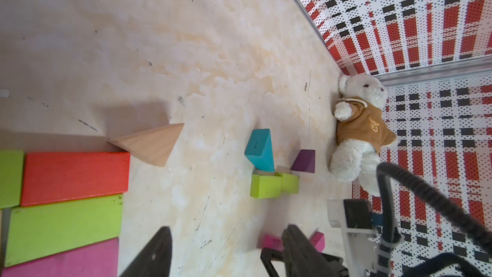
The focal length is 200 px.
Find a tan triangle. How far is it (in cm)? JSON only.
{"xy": [152, 142], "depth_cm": 15.7}
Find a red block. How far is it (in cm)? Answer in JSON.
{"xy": [74, 176], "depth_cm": 13.4}
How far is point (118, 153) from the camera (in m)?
0.154
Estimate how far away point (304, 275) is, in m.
0.072
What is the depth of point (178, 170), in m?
0.206
